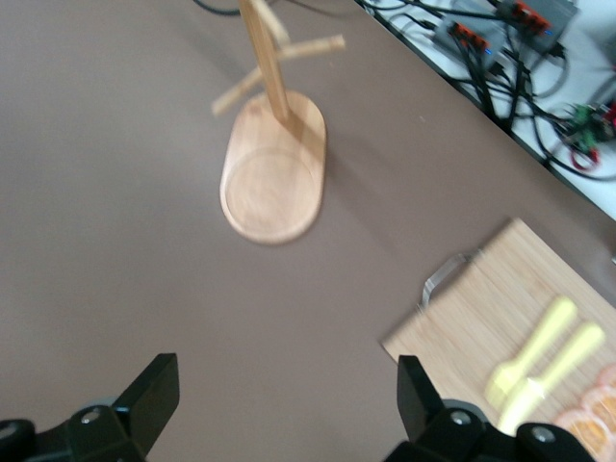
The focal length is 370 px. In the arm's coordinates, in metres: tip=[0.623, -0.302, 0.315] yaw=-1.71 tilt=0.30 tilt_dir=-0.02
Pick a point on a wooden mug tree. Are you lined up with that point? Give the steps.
Wooden mug tree: pixel (274, 163)
Going straight down, the gripper lands at: (314, 336)
Gap right in the picture ≈ -0.050 m
Gap up in the picture ≈ 0.231 m
Picture right, in the arm's axes = (cos(yaw), sin(yaw)) = (cos(-1.71), sin(-1.71)) = (-0.139, -0.990)
Picture up, in the arm's axes = (-sin(yaw), cos(yaw)) = (0.990, -0.139)
Move = gap right × picture right + gap up × picture up = -0.050 × (-0.139, -0.990) + 0.231 × (0.990, -0.139) = (0.236, 0.017) m
Target = tip + move = (0.623, -0.302) + (0.236, 0.017) = (0.859, -0.285) m
Length of the move = √(0.236² + 0.017²) = 0.237 m
Lined up (within 0.02 m)? 0.237 ≥ 0.02, so no
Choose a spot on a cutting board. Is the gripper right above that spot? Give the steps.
Cutting board: pixel (475, 326)
Going straight down, the gripper lands at: (314, 336)
Gap right in the picture ≈ 0.198 m
Gap up in the picture ≈ 0.010 m
Picture right, in the arm's axes = (cos(yaw), sin(yaw)) = (cos(-1.71), sin(-1.71)) = (-0.139, -0.990)
Picture up, in the arm's axes = (-sin(yaw), cos(yaw)) = (0.990, -0.139)
Move = gap right × picture right + gap up × picture up = 0.198 × (-0.139, -0.990) + 0.010 × (0.990, -0.139) = (-0.018, -0.197) m
Target = tip + move = (0.623, -0.302) + (-0.018, -0.197) = (0.605, -0.499) m
Length of the move = √((-0.018)² + (-0.197)²) = 0.198 m
Lined up (within 0.02 m)? 0.198 ≥ 0.02, so no
